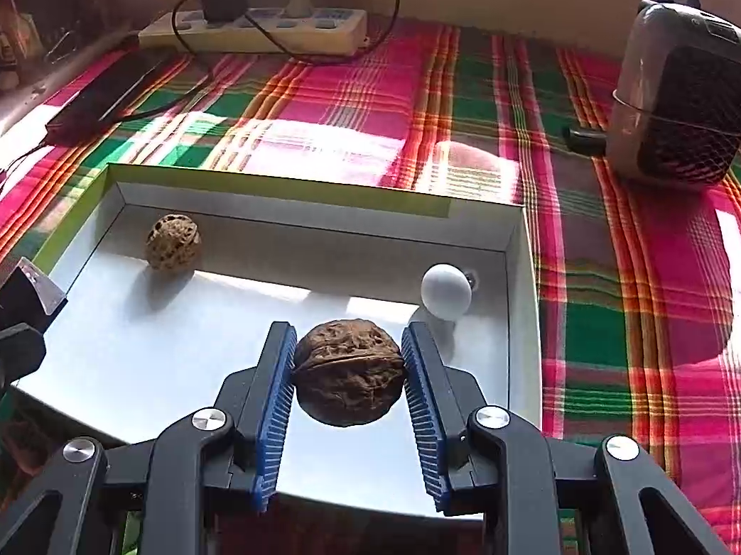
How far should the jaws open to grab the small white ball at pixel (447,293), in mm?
Roughly 23 millimeters.

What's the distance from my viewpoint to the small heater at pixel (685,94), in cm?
Roughly 20.4 centimeters.

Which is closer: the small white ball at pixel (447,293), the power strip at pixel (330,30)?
The small white ball.

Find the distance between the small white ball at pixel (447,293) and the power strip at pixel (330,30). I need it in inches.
Roughly 11.9 inches.

